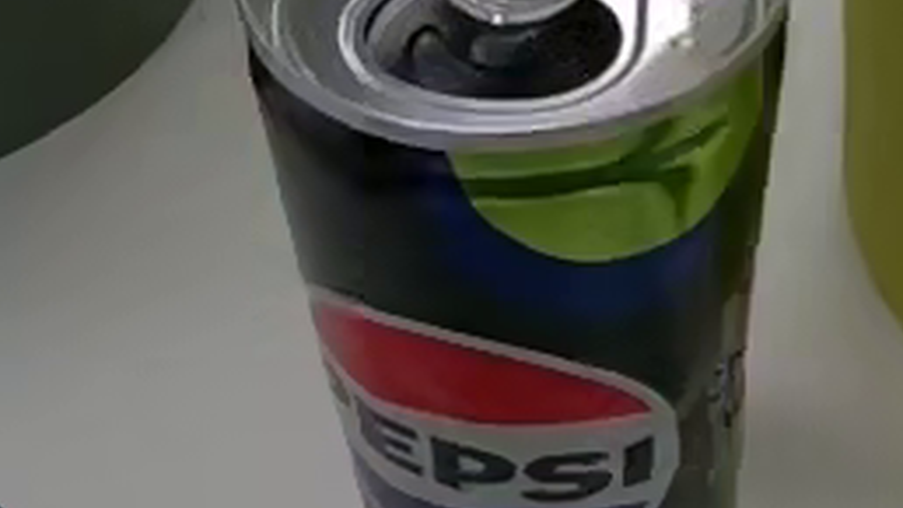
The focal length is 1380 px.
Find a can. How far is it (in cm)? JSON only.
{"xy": [523, 239], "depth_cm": 11.9}
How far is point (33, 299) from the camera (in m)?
0.238
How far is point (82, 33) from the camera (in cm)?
26.6
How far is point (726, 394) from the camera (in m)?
0.152
